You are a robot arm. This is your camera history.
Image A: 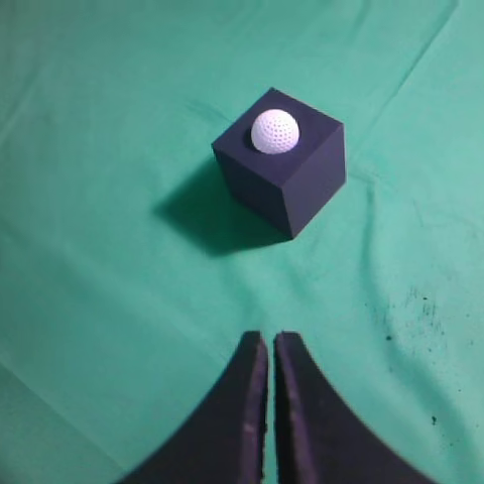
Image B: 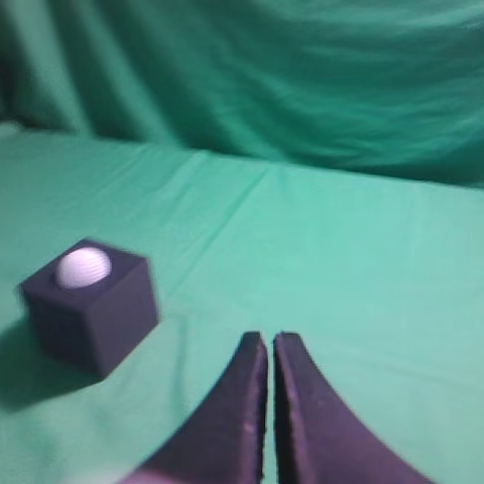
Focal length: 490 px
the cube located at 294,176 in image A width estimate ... 113 mm
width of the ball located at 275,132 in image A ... 39 mm
